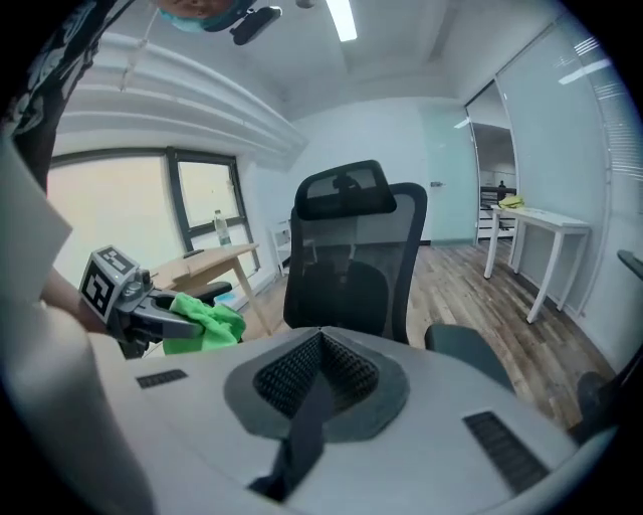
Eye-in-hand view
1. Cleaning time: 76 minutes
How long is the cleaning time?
The cleaning time is 76 minutes.
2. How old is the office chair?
The photo can't show how old the chair is.
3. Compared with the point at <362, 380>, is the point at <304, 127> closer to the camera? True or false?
False.
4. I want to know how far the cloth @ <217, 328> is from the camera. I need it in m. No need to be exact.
Approx. 0.2 m.
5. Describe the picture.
A wide-angle view of a bright room with a black mesh chair, a gripper with a green cloth, tables, windows and a wooden-look floor.
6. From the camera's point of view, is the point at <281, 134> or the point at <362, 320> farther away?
The point at <281, 134>.
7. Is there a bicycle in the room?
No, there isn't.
